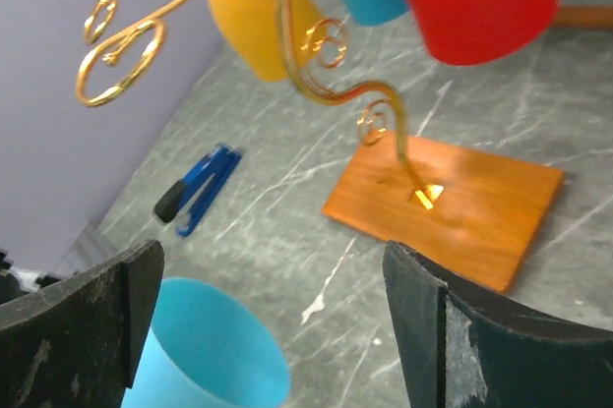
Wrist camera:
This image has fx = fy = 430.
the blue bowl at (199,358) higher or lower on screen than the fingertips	lower
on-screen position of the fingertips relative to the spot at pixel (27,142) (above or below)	below
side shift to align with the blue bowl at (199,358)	left: 4.0 cm
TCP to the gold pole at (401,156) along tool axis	18.8 cm
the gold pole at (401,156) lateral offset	right: 10.4 cm
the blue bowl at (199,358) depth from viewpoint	21.7 cm
